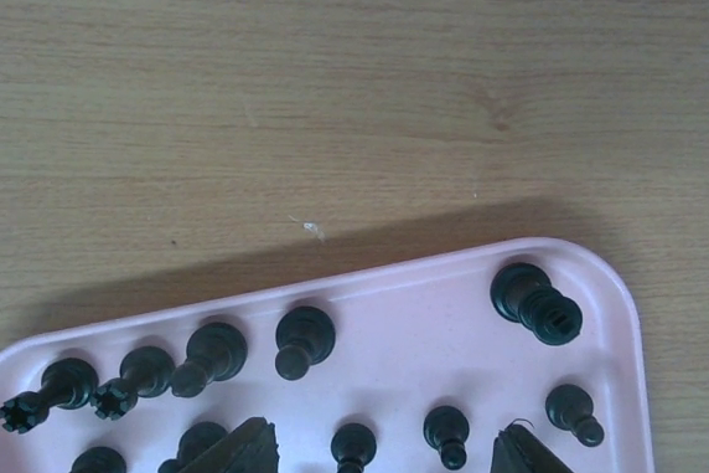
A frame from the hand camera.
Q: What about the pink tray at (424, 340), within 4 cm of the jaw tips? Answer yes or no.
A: No.
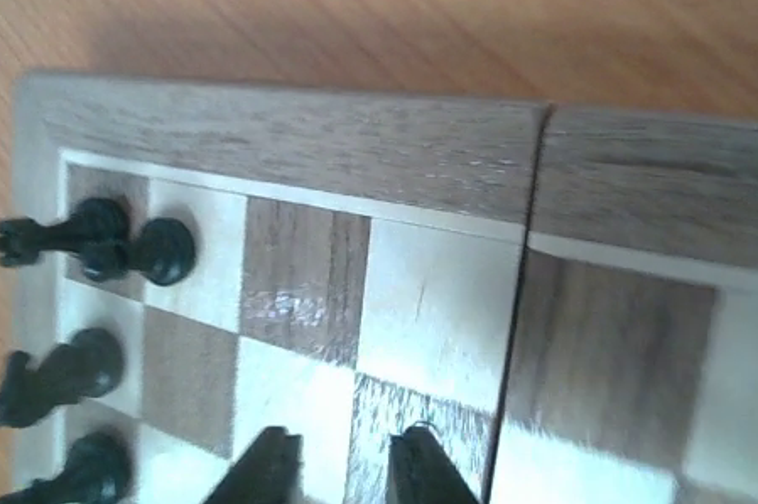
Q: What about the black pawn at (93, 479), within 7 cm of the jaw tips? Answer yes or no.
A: No.
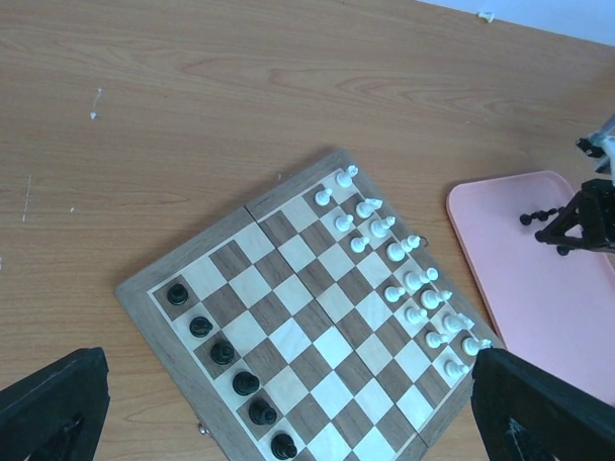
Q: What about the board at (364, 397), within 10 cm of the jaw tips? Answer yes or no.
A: No.
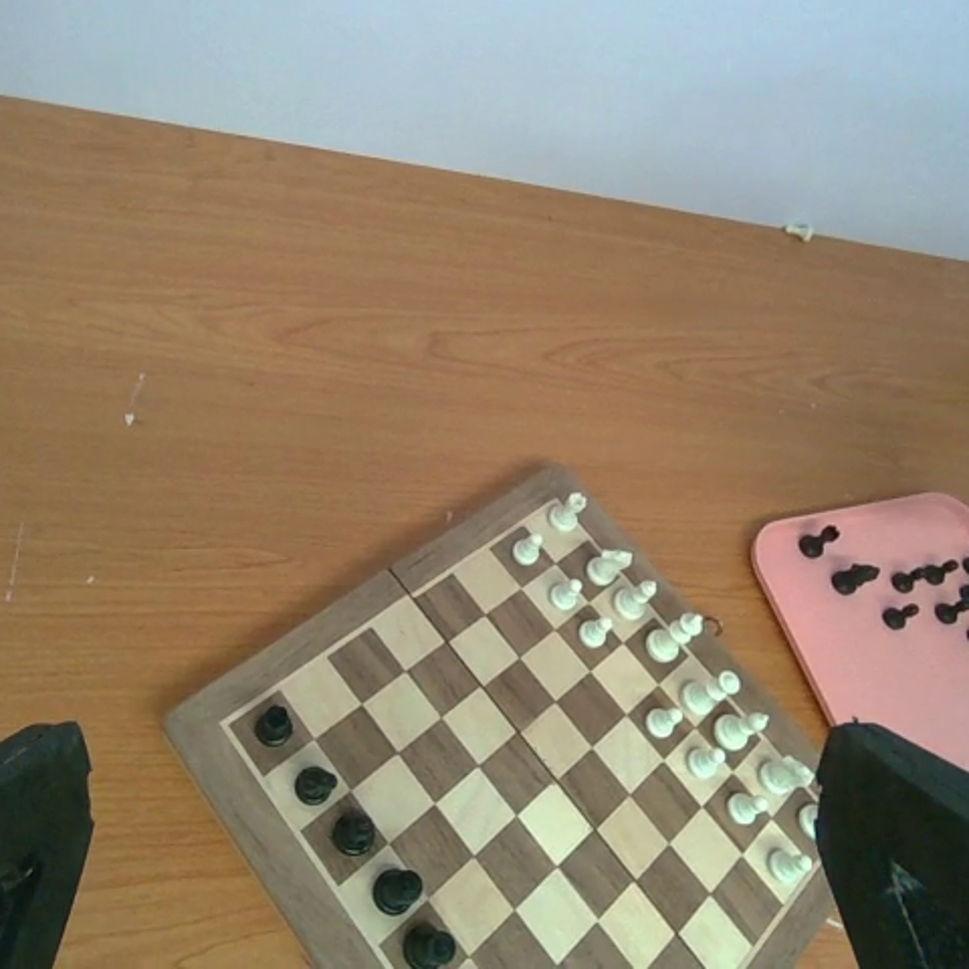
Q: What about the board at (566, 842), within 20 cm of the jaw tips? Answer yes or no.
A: No.
